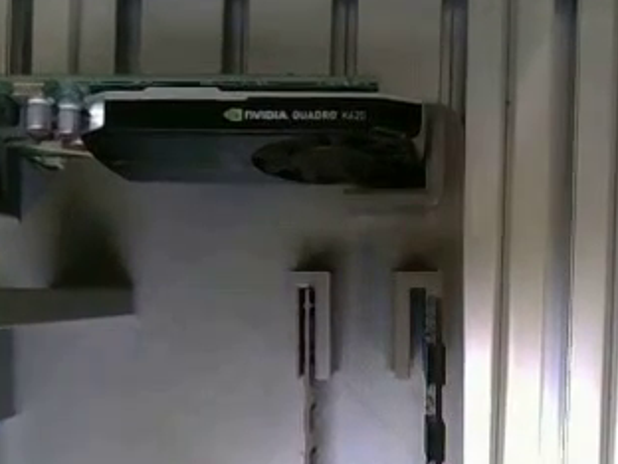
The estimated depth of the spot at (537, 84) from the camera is 275 mm.
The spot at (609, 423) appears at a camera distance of 266 mm.
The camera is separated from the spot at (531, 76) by 275 mm.
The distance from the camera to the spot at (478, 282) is 273 mm.
